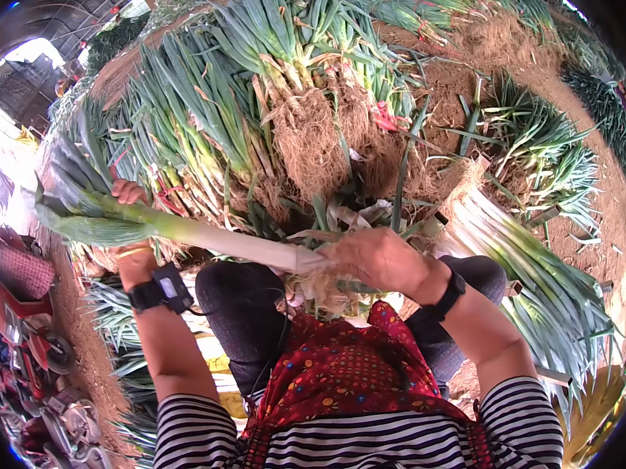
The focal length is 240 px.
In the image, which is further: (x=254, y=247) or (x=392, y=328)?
(x=392, y=328)

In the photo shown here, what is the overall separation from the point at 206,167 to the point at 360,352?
0.741 meters

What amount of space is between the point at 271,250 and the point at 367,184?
22.33 inches

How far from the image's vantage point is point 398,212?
710 mm

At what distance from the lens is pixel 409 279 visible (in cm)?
26.7

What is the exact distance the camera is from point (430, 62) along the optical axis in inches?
42.07

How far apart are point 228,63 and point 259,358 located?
3.082 ft

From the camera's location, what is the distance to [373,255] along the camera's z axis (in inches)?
10.21

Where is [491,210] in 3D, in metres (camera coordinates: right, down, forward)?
(0.563, -0.070, 0.598)

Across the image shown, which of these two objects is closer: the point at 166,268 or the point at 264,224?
the point at 166,268

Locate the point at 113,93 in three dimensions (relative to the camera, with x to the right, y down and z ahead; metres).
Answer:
(-2.443, -1.729, 1.773)

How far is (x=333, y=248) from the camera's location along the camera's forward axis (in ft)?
0.927

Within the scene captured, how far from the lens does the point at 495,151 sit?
867 mm

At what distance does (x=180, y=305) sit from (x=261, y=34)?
0.751 meters

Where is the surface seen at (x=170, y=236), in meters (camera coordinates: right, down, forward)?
(-0.179, 0.003, 0.263)

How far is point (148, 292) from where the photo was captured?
26.0 cm

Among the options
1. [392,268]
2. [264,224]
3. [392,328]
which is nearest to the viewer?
[392,268]

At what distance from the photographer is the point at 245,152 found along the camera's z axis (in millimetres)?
754

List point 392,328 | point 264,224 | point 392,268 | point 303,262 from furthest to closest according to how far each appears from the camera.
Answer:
point 264,224, point 392,328, point 303,262, point 392,268

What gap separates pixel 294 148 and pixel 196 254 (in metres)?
0.589

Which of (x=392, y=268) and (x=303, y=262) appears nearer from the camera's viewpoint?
(x=392, y=268)

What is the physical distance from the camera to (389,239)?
0.272 metres

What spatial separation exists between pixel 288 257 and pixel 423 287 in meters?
0.171
